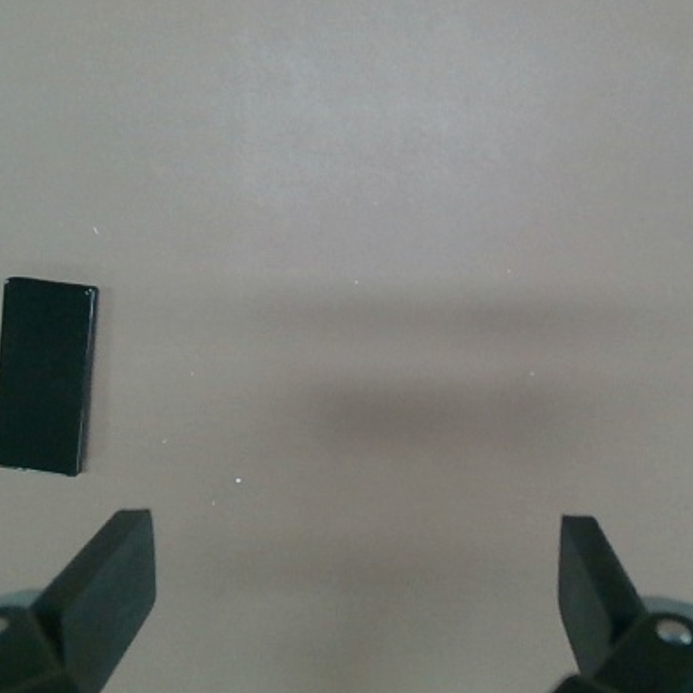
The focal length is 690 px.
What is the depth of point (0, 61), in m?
0.530
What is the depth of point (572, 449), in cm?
57.3
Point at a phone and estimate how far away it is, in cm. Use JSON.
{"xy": [45, 317], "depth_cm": 55.1}
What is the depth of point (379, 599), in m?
0.589
